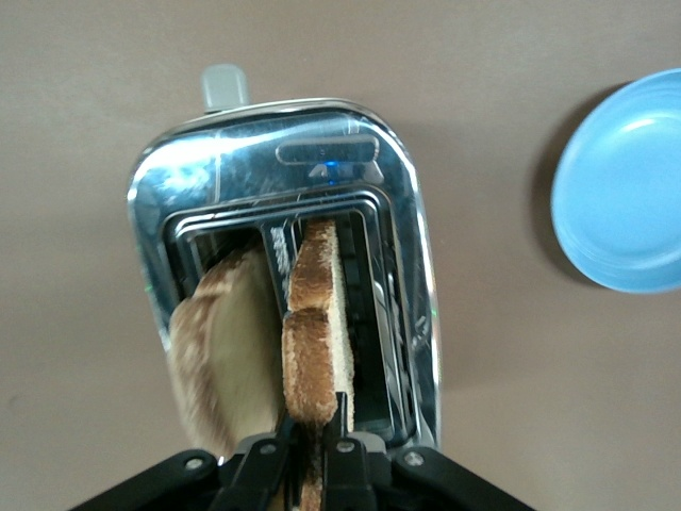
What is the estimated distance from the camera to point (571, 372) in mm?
445

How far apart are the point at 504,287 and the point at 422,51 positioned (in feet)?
0.77

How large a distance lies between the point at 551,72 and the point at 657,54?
9.0 centimetres

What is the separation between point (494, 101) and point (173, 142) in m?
0.28

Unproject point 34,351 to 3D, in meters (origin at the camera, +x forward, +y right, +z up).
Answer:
(0.426, -0.322, -0.096)

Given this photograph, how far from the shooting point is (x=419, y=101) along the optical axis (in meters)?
0.36

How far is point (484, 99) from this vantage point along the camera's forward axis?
1.181 ft

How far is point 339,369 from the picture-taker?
0.543 feet

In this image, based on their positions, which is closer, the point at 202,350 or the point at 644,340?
the point at 202,350

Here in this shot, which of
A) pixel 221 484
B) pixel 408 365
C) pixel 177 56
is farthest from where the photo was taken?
pixel 177 56

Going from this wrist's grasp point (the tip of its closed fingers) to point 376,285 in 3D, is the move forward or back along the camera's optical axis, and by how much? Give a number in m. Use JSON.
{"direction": "forward", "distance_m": 0.056}

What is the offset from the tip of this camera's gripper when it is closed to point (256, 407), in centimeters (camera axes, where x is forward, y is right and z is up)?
(5.5, -3.6, -1.6)

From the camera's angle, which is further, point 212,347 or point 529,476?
point 529,476

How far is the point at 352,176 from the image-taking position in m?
0.20

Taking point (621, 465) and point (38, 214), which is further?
point (621, 465)

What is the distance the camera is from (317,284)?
0.516ft

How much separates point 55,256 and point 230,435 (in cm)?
31.4

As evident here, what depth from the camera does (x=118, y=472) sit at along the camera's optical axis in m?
0.47

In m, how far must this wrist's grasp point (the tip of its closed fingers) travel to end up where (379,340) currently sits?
0.08

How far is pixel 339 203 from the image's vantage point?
0.669 ft

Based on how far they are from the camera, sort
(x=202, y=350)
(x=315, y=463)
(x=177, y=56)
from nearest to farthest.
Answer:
(x=315, y=463)
(x=202, y=350)
(x=177, y=56)

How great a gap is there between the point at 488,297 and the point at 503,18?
0.25 meters

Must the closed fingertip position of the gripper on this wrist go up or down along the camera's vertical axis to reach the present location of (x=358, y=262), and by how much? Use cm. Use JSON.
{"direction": "up", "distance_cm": 6.1}

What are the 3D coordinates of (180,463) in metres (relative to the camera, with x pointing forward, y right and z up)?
(0.108, -0.043, -0.054)

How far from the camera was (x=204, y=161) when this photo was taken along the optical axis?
7.77 inches

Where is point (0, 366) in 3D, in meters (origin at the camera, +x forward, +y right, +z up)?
(0.430, -0.361, -0.112)

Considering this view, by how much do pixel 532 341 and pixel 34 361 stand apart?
0.52 m
